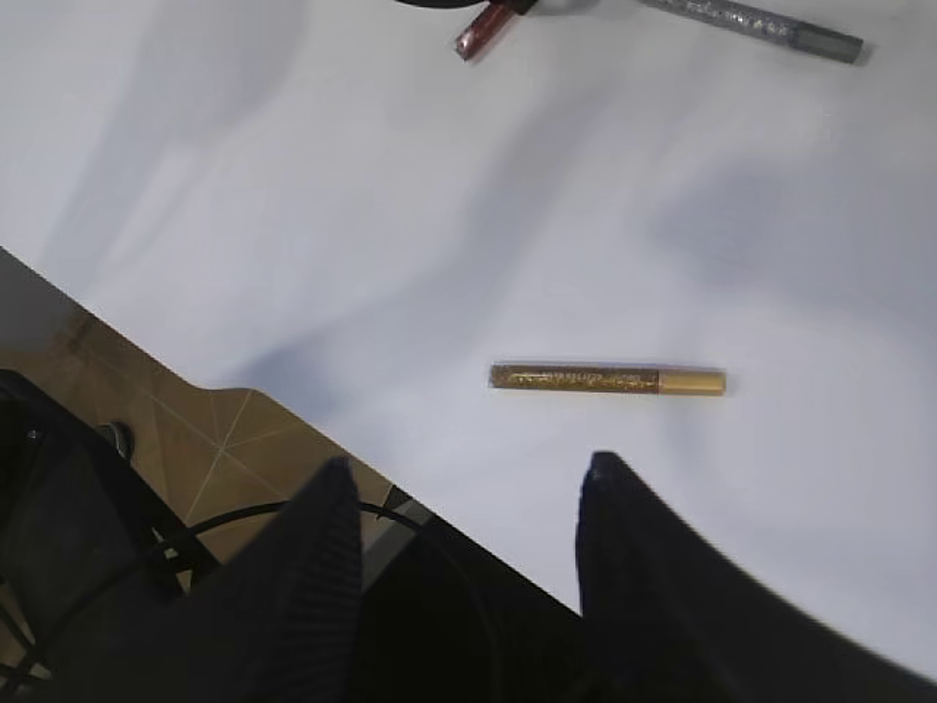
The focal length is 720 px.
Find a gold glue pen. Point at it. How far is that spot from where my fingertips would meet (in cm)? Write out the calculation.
Where the fingertips would meet: at (464, 473), depth ≈ 12.1 cm
Gold glue pen: at (608, 378), depth ≈ 39.5 cm
Ahead = object depth − fingertip depth = 39.5 − 12.1 = 27.4 cm
Right of the fingertips ≈ 7.7 cm
Down from the fingertips ≈ 0.5 cm
Distance = √(ahead² + right² + down²) = √(27.4² + 7.7² + 0.5²) = 28.5 cm
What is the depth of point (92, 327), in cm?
165.8
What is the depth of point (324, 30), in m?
0.508
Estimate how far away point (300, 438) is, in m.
1.403
